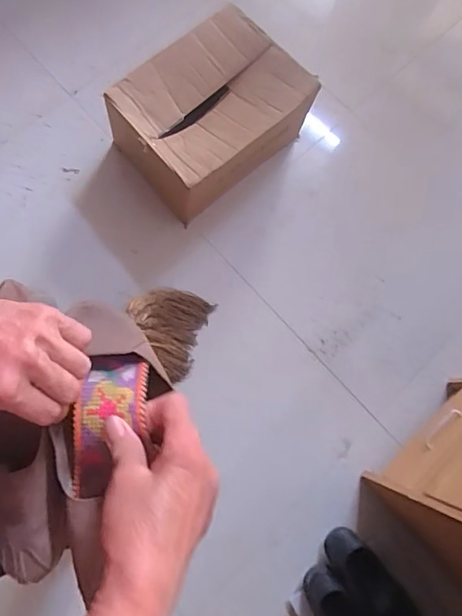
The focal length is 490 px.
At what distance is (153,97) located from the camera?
1.095 meters

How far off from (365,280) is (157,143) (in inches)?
25.02

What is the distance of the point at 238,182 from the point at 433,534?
2.815 ft

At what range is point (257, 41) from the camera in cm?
112.6

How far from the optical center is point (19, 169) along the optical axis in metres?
1.234

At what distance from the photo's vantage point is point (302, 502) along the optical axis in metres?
1.213

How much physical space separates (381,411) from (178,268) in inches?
22.74

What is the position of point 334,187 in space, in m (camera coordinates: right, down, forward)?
(0.288, -0.346, 1.365)

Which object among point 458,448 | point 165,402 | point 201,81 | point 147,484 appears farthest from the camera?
point 201,81

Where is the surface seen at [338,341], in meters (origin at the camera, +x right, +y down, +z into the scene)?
(0.257, 0.068, 1.271)

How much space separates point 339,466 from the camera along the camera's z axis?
1.218m

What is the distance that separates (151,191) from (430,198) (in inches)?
31.02

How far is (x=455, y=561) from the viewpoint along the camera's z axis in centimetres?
106.1

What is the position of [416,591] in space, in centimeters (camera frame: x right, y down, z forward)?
(35.5, 53.6, 114.5)

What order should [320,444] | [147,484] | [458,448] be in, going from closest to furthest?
[147,484] → [458,448] → [320,444]

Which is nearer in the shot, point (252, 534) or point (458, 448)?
point (458, 448)

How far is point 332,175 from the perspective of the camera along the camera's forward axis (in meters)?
1.373

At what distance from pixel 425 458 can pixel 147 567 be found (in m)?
0.898

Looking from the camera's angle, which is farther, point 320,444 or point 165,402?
point 320,444

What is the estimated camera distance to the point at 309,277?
4.193 ft

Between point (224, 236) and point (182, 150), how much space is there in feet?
0.884

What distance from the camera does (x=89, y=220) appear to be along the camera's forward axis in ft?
4.113

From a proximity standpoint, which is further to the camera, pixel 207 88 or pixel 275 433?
pixel 275 433
